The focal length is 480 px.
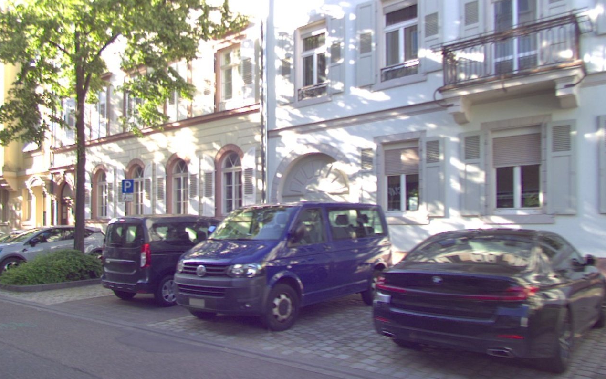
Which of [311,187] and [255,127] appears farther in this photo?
[255,127]

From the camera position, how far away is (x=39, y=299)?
10.1 metres

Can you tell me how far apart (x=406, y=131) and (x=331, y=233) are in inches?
216

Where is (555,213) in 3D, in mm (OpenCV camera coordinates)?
(5217, 511, 10618)

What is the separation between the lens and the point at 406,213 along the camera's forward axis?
12651 millimetres

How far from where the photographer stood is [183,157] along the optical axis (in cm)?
1739

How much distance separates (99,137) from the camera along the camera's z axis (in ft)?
67.5

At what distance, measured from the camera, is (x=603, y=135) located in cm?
1028

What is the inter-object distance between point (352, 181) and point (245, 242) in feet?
22.1

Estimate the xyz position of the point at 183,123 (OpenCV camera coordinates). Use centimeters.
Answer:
(-440, -236, 1721)

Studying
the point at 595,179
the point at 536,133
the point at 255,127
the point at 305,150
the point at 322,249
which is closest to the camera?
the point at 322,249

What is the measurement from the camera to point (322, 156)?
14258mm

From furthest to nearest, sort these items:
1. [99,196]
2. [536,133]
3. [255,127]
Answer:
1. [99,196]
2. [255,127]
3. [536,133]

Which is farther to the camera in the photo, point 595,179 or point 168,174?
point 168,174

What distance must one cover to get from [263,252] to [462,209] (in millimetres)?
6543

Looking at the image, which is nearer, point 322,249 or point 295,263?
point 295,263

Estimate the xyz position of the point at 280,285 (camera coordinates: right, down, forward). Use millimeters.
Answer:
(-327, 1341, 6770)

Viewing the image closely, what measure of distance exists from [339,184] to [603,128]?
6.13 meters

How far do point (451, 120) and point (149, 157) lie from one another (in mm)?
11650

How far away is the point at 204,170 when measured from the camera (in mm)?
16571

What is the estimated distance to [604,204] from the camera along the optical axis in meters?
10.2

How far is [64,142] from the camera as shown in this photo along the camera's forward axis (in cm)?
2230

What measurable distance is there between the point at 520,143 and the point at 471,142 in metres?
0.99
